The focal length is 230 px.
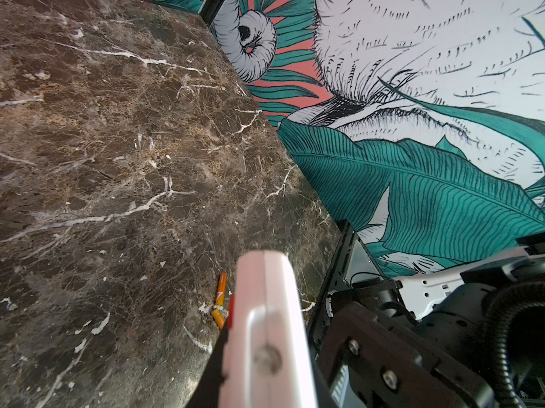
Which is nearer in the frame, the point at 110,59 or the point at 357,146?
the point at 110,59

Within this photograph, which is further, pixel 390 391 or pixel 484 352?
pixel 484 352

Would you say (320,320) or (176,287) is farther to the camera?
(320,320)

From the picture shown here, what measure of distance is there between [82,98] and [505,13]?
0.732m

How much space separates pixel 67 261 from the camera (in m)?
0.230

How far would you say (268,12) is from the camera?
60.6 centimetres

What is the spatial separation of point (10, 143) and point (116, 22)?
0.987 feet

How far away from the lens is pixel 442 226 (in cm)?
64.2

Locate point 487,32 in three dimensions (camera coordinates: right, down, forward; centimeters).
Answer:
(41.3, -30.9, 45.7)

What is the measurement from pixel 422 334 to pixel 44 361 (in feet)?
1.024

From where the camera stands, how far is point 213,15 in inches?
25.79

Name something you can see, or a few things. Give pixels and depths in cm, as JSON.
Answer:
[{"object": "tabletop", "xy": [80, 177], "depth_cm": 26.7}]

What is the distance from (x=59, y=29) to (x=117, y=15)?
128 mm

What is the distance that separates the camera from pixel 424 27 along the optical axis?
49.0cm

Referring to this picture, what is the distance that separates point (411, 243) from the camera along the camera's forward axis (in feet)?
2.296

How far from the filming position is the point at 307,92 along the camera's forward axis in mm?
645

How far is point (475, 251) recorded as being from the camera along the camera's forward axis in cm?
63.4

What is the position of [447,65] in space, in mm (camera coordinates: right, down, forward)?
(368, -276, 500)
